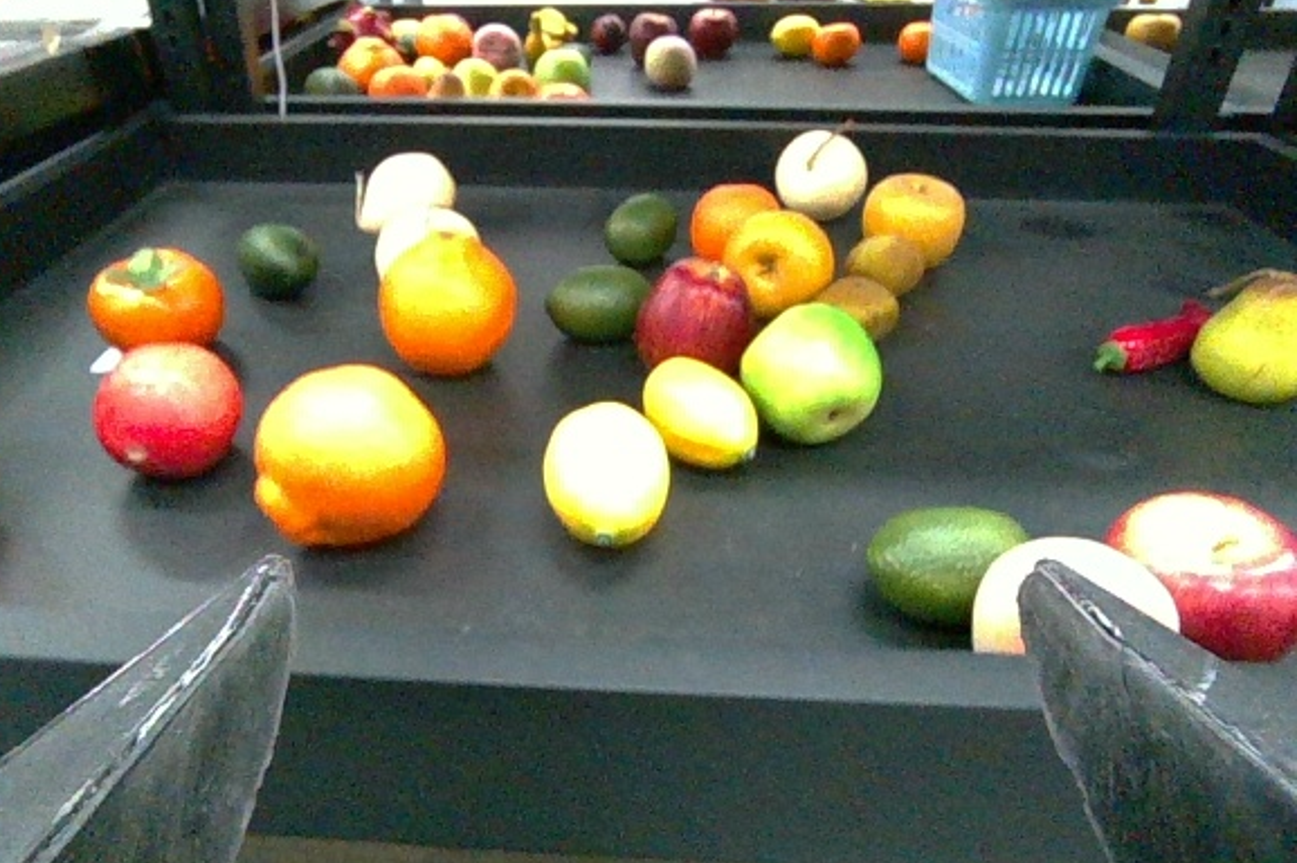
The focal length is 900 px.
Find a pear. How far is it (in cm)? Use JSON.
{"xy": [1244, 349], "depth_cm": 61.1}
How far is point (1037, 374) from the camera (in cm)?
66.0
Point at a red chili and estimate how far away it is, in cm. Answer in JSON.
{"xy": [1145, 347], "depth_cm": 64.7}
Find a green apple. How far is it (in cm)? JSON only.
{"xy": [810, 371], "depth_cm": 55.6}
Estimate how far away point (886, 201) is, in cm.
81.3
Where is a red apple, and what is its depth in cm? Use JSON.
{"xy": [1244, 596], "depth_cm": 38.1}
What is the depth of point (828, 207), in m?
0.903
